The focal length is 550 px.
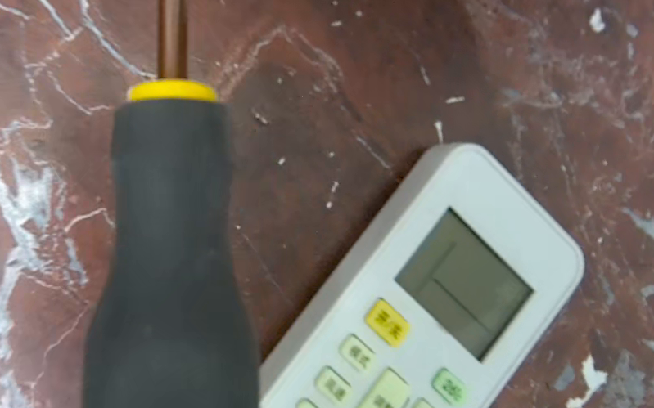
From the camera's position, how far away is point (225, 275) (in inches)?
2.71

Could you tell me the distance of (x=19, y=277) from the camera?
0.14m

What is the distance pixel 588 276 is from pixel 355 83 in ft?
0.33

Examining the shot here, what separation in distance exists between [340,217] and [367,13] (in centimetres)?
5.8

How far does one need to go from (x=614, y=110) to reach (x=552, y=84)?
0.02 meters

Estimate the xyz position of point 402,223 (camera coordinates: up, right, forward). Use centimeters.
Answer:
(-0.4, 1.8, 16.5)

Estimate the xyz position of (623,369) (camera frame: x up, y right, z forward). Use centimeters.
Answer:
(-4.9, 9.0, 22.3)

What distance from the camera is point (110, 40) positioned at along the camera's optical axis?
5.57 inches

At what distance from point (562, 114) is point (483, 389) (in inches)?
3.33

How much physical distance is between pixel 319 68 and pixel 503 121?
0.204ft

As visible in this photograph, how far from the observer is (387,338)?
0.542ft

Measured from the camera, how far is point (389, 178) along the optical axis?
18.1 cm

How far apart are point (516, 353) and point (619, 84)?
90mm

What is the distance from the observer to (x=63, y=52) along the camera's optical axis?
0.448 ft

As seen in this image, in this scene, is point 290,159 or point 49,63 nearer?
point 49,63

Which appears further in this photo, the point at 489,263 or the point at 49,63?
the point at 489,263

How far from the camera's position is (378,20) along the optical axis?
0.17 meters

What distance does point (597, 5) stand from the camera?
0.673 ft

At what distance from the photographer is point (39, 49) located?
0.438 feet

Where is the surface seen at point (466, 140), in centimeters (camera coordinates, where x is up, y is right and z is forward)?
(1.9, 3.9, 19.0)
